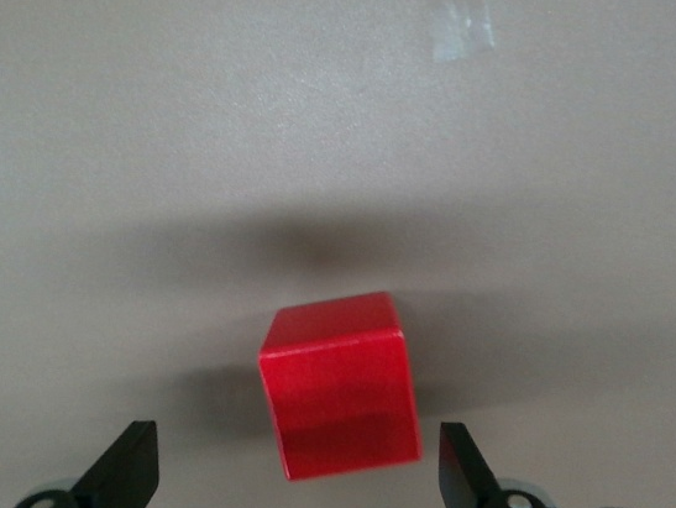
Compute the depth of pixel 31,59 in camera coordinates. I need it in cm.
18.2 centimeters
Which is nearer in depth, pixel 529,483 or pixel 345,354?
pixel 345,354
depth of pixel 152,441
I need it in cm.
14.6 centimeters
